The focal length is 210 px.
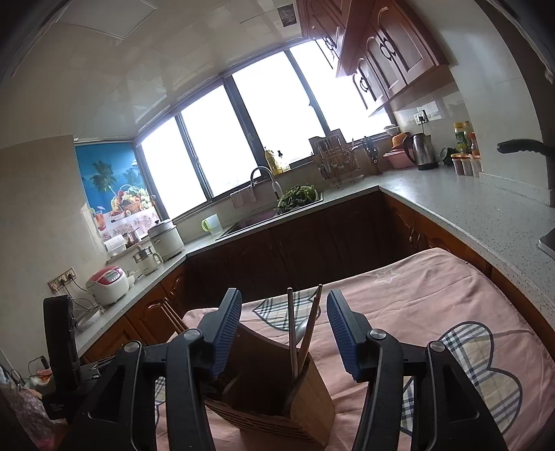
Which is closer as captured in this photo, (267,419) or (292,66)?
(267,419)

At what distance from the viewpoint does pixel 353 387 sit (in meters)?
0.24

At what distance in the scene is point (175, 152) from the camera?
2.02 m

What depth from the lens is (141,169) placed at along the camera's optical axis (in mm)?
2054

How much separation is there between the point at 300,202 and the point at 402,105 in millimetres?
1119

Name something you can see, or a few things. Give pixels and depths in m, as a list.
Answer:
- holder (295, 399): 0.139 m

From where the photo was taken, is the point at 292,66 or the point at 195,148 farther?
the point at 195,148

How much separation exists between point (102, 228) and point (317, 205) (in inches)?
71.72

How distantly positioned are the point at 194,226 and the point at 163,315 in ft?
3.68

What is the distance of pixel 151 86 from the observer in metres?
1.25

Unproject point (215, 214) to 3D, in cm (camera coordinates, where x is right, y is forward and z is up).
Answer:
(-58.0, 179.4, 20.4)

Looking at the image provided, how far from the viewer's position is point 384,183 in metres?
1.10

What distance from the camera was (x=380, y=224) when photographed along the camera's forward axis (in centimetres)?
118.0

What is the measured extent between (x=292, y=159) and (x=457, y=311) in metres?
1.80

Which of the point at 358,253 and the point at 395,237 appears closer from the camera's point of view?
the point at 395,237

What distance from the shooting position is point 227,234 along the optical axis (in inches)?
61.85

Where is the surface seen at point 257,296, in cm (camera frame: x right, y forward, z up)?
(-18.2, 151.4, -42.6)

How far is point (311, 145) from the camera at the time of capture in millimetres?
1546
